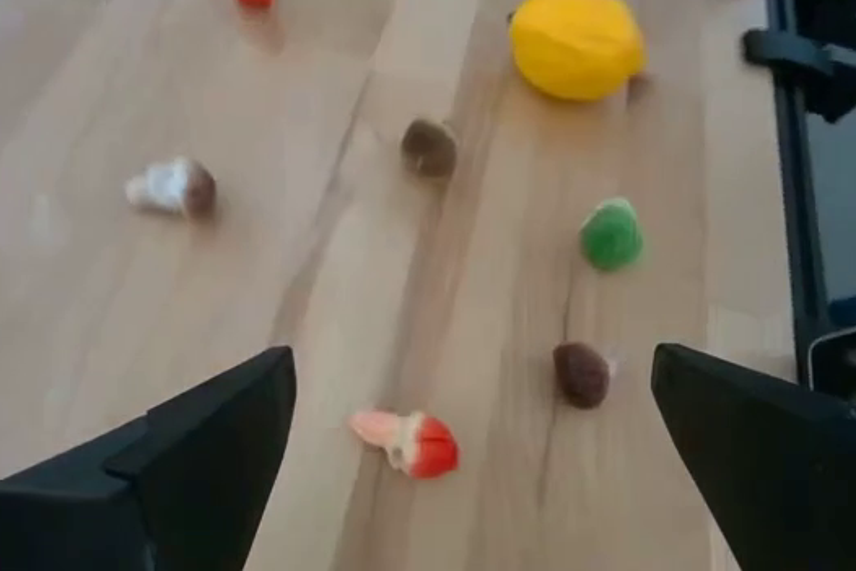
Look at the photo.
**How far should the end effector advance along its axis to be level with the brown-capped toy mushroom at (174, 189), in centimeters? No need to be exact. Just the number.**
12

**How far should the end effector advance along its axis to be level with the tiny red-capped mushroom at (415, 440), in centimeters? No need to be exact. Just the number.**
6

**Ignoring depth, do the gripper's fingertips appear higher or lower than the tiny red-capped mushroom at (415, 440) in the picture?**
higher

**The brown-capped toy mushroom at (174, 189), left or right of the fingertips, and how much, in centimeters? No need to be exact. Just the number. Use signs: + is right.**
-11

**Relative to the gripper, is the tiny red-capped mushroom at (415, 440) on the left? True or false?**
true

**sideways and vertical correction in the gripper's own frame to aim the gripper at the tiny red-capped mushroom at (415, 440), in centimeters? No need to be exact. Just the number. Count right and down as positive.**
(-1, 6)

